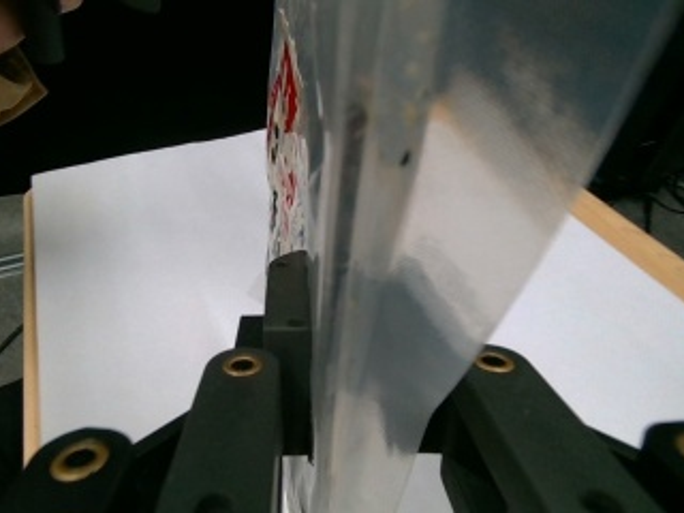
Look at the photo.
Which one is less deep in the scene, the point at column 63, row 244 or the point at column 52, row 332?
The point at column 52, row 332
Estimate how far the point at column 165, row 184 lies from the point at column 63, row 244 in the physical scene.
About 12.0 cm
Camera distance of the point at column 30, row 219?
About 43.6 cm
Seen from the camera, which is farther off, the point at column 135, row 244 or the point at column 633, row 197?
The point at column 633, row 197
